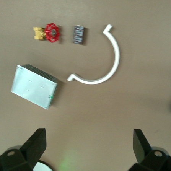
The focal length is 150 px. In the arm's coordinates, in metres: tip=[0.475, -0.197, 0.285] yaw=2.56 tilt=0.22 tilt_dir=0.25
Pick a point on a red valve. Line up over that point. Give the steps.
Red valve: at (51, 33)
Going straight down, the gripper lands at: (109, 77)
Error right in the image: about -0.154 m
Error up in the image: about 0.129 m
Image right, in the arm's axes = (cos(yaw), sin(yaw)) = (cos(2.56), sin(2.56)) = (-0.836, 0.549)
Image up, in the arm's axes = (-sin(yaw), cos(yaw)) = (-0.549, -0.836)
Move = error right * image right + error up * image up = -0.154 * (-0.836, 0.549) + 0.129 * (-0.549, -0.836) = (0.058, -0.192) m
Target = tip + move = (0.475, -0.197) + (0.058, -0.192) = (0.533, -0.389) m
Length of the move = sqrt(0.058^2 + (-0.192)^2) = 0.201 m
Lined up already (within 0.02 m)? 0.201 >= 0.02, so no
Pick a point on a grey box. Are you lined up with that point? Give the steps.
Grey box: at (34, 86)
Going straight down, the gripper lands at: (109, 77)
Error right in the image: about -0.226 m
Error up in the image: about -0.023 m
Image right, in the arm's axes = (cos(yaw), sin(yaw)) = (cos(2.56), sin(2.56)) = (-0.836, 0.549)
Image up, in the arm's axes = (-sin(yaw), cos(yaw)) = (-0.549, -0.836)
Move = error right * image right + error up * image up = -0.226 * (-0.836, 0.549) + (-0.023) * (-0.549, -0.836) = (0.202, -0.105) m
Target = tip + move = (0.475, -0.197) + (0.202, -0.105) = (0.677, -0.302) m
Length of the move = sqrt(0.202^2 + (-0.105)^2) = 0.228 m
Lined up (within 0.02 m)? 0.228 >= 0.02, so no
